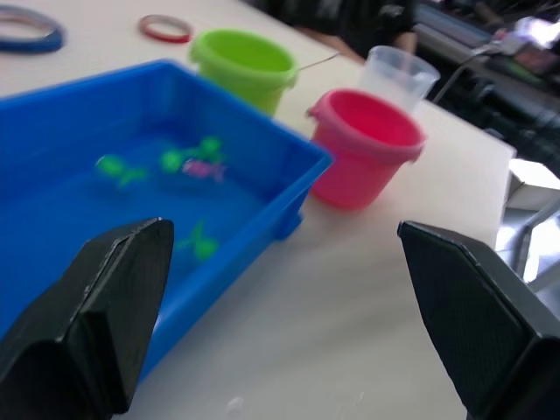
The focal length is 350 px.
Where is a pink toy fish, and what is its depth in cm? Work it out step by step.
Location: (195, 168)
Edge pixels: (183, 166), (223, 173)
Apparent size = √((223 - 183)² + (173 - 166)²) = 41 px
Physical size ≈ 3.7 cm
Distance = focal length × physical size / apparent size = 350 × 3.7 / 41 = 31.6 cm
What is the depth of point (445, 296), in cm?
7.5
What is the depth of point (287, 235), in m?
0.305
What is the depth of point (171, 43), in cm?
53.6
